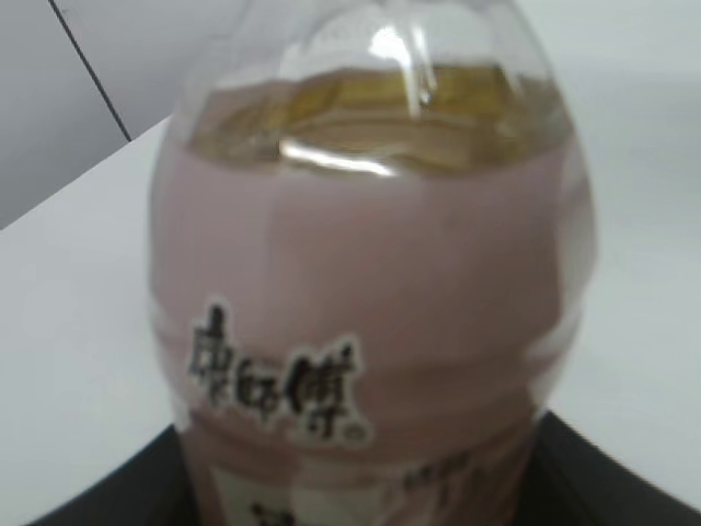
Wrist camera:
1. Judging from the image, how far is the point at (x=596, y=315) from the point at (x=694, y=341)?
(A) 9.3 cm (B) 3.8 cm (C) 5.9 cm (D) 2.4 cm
B
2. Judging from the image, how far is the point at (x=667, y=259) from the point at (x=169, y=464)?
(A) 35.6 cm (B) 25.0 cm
B
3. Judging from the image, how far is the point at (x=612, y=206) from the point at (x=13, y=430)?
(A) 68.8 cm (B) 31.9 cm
B
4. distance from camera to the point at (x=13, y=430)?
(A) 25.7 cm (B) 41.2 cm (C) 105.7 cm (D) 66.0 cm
A
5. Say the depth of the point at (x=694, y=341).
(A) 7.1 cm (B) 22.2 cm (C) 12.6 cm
B
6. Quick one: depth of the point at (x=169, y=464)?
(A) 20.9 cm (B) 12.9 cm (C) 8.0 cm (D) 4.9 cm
C
